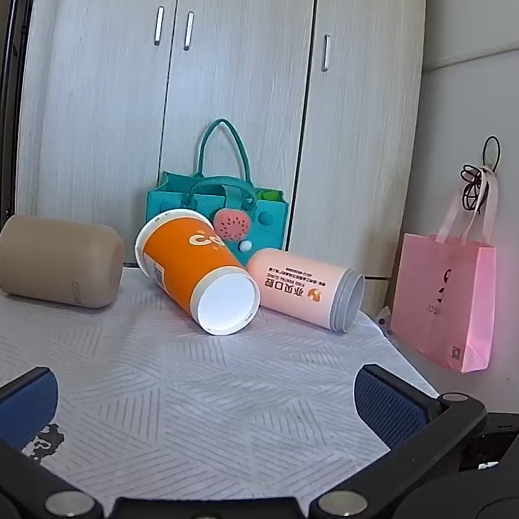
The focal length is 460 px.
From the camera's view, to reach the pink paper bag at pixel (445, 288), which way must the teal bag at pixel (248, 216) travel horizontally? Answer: Right
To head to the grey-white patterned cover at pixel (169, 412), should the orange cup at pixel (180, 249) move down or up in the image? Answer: Down
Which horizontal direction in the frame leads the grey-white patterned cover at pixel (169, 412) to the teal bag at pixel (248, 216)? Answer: Right
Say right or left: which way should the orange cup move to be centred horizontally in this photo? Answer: Right
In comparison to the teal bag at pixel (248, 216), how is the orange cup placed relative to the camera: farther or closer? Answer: Closer
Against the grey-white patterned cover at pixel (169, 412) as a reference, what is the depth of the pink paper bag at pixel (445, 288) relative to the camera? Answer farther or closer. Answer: Farther
